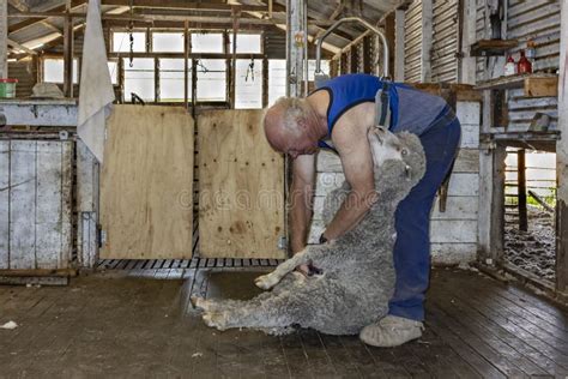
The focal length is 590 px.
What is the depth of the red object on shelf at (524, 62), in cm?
445.7
